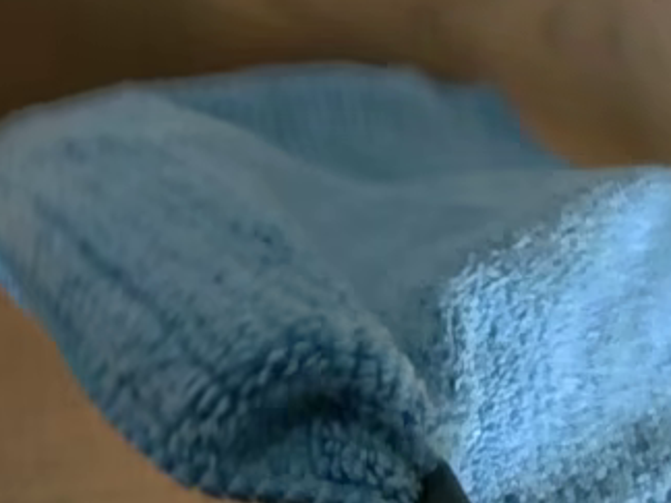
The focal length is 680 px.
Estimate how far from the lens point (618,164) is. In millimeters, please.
approx. 525mm
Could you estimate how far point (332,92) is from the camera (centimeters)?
approx. 33.1cm
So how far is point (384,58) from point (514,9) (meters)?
approx. 0.139m
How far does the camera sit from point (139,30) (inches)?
approx. 11.2in
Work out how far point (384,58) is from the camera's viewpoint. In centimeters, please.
approx. 37.1cm
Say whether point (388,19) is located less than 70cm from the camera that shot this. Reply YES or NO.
YES
